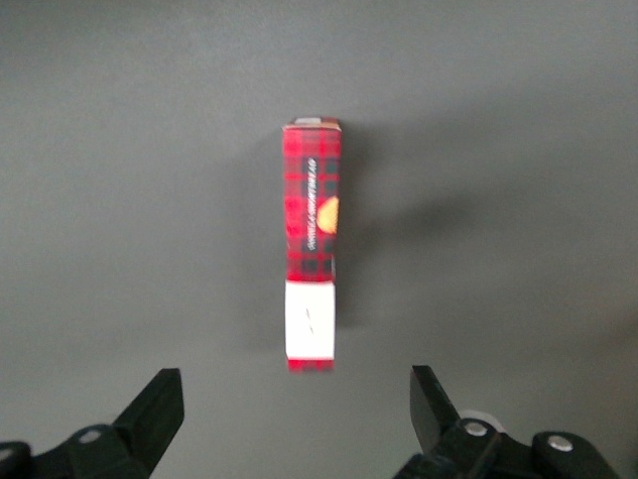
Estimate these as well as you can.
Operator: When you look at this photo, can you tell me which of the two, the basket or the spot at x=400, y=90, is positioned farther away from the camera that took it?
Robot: I'd need a view that shows the basket, and this one doesn't.
Operator: Would you say the spot at x=595, y=54 is behind the spot at x=199, y=385, depth-wise, from the camera's view?
Robot: no
Operator: How far is the spot at x=356, y=397 from the red cookie box located at x=311, y=244?
Robot: ~25.9 centimetres
